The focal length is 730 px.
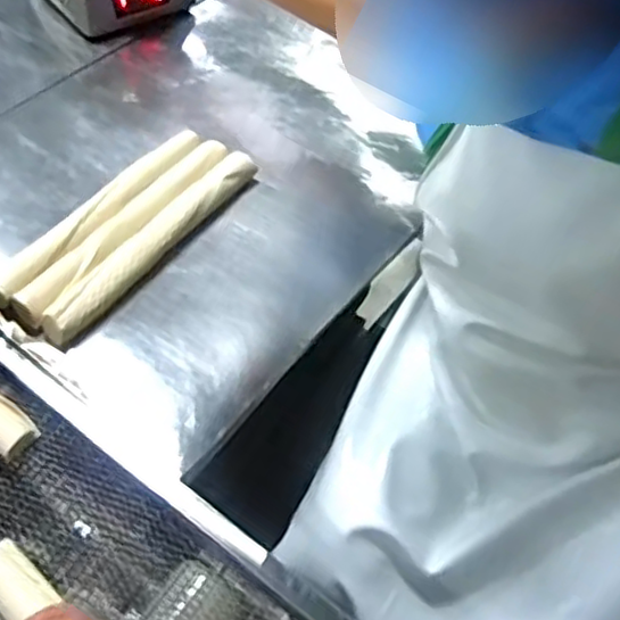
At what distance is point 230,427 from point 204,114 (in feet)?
1.821

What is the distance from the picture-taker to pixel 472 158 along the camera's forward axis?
81.8 centimetres

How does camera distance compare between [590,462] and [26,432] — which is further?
[590,462]

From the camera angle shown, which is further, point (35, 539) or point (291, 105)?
point (291, 105)

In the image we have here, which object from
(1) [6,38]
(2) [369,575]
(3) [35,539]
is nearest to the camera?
(3) [35,539]

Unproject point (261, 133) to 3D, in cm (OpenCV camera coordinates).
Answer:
(-8.0, -28.2, 115.4)

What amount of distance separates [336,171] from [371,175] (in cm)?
5.2

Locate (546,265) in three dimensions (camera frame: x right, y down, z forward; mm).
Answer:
(228, -48, 800)

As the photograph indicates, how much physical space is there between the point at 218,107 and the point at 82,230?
0.390 meters

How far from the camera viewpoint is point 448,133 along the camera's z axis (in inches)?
32.81

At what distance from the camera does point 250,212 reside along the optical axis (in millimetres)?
1017

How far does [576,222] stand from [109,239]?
50.7cm

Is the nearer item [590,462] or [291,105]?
[590,462]

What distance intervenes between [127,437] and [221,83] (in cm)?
68.9

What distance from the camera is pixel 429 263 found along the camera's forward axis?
0.948m

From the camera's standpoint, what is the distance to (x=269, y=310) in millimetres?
916

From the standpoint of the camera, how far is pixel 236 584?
0.698 metres

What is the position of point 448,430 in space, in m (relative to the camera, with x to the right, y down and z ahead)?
(0.153, 0.138, 0.931)

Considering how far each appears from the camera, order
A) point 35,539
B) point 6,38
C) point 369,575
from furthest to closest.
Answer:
point 6,38, point 369,575, point 35,539

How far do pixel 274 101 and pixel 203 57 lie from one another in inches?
9.86

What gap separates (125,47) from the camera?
121.8 cm

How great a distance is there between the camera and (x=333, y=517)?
2.873 feet

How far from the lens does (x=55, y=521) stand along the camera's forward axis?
701mm
